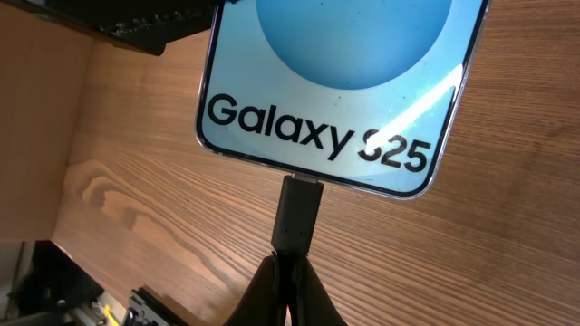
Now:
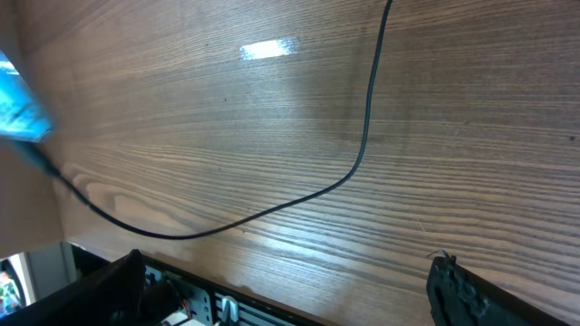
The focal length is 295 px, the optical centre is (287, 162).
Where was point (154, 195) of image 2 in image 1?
[190, 231]
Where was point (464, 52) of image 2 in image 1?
out of view
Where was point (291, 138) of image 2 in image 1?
[400, 229]
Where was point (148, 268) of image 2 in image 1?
[151, 313]
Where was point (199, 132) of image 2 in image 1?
[278, 184]
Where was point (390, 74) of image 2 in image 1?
[561, 204]
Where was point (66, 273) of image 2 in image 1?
[18, 265]
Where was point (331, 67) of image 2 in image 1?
[479, 171]
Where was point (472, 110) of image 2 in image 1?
out of view
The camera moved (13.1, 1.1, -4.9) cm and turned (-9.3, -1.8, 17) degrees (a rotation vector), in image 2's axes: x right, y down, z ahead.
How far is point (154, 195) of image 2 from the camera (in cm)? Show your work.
Same point in image 1: (190, 231)
Lens distortion: small
Without the rotation = (190, 231) rotated by (9.3, 1.8, -17) degrees = (219, 205)
Disparity in x = 219 - 154 = 65 px
Pixels from centre = 219 - 287 = -68 px
Depth = (focal length × move right - pixels from centre × move ahead) / disparity = (295 × 13.1 - (-68) × (-4.9)) / 65 = (3864.5 - 333.2) / 65 = 3531.3 / 65 = 54.3 cm
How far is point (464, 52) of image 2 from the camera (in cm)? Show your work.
Same point in image 1: out of view, so can't triangulate
Estimated depth ≈ 24.6 cm
